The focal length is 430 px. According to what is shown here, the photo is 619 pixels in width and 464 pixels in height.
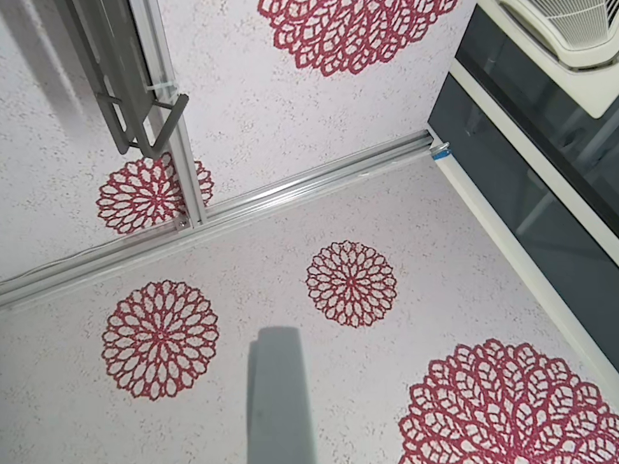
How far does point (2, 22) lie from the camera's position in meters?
0.46

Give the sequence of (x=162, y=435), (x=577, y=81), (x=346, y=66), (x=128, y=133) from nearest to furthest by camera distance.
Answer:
(x=128, y=133) < (x=162, y=435) < (x=346, y=66) < (x=577, y=81)

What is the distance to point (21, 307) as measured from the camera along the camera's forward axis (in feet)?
2.46

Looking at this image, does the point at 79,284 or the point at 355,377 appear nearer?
the point at 355,377

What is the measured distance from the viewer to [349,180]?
932 millimetres

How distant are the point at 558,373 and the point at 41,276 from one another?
939 mm

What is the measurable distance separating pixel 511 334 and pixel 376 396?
27.6 centimetres

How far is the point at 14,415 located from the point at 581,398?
0.95 meters

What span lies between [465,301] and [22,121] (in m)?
0.76

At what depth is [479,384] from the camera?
739mm

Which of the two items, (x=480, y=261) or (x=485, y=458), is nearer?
(x=485, y=458)

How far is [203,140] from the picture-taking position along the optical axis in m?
0.70

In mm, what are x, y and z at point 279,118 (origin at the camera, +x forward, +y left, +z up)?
(747, 56, 181)

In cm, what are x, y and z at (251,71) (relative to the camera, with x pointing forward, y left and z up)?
(64.7, 9.0, 22.1)

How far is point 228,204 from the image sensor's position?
0.85 meters

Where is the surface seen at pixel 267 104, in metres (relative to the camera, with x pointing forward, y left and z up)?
(0.710, 0.074, 0.192)

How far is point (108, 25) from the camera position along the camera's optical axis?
391mm

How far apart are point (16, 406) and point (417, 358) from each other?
2.248 ft

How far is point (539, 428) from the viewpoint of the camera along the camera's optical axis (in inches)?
27.92

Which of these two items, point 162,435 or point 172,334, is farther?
point 172,334

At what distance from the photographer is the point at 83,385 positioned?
69.0 cm

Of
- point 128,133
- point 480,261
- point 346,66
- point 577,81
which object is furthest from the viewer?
point 577,81

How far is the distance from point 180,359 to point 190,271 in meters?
0.16
